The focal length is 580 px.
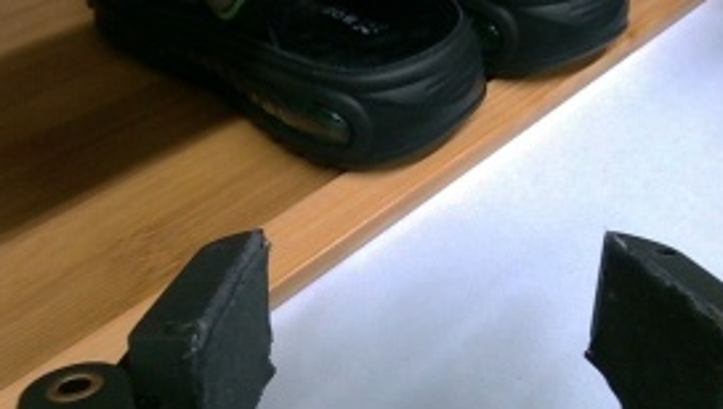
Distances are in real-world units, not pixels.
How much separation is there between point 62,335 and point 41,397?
0.097 meters

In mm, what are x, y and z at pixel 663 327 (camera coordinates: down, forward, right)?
(18, 80, 43)

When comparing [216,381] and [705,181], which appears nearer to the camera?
[216,381]

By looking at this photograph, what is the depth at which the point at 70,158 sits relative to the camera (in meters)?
0.194

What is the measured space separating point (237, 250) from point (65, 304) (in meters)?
0.090

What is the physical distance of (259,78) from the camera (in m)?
0.182

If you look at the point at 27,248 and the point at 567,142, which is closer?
the point at 27,248

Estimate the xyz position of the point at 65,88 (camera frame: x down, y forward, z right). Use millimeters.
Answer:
(-42, 219, -109)

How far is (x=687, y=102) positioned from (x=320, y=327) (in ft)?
0.553

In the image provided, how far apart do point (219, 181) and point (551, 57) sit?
0.398 feet

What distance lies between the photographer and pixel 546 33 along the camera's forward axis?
198 millimetres

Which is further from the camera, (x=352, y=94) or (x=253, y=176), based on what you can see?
(x=253, y=176)

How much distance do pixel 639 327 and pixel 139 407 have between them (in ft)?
0.233

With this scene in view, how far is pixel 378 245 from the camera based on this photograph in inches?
6.99

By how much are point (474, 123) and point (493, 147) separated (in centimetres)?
1.1

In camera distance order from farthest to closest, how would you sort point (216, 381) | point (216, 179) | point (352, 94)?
point (216, 179) → point (352, 94) → point (216, 381)

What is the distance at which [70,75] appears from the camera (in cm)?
22.4

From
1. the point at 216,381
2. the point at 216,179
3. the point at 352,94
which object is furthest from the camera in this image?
the point at 216,179

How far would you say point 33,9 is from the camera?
254mm

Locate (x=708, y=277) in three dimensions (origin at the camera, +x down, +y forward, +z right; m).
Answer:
(0.011, 0.081, 0.050)

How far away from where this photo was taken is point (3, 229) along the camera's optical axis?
0.175m

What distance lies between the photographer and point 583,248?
0.176m

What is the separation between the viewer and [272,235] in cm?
16.8
